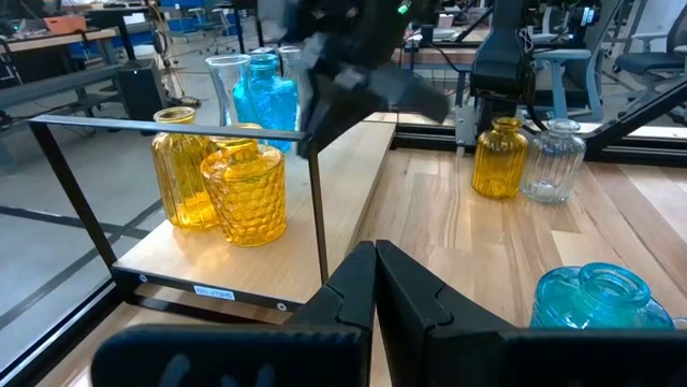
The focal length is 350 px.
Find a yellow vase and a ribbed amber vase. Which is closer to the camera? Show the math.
Yellow vase: at (501, 143), depth ≈ 43.5 cm
Ribbed amber vase: at (242, 170), depth ≈ 29.9 cm
Compare the depths: 29.9 < 43.5
Answer: ribbed amber vase
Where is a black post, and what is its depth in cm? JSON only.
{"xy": [39, 128], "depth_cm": 23.8}
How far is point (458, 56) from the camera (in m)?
1.453
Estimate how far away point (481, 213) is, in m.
0.435
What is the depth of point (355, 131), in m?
0.567
